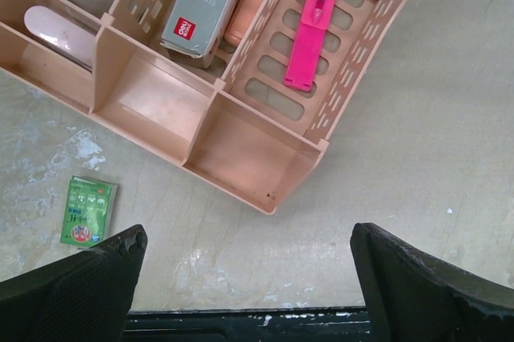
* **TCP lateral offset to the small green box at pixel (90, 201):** 14.5 centimeters left
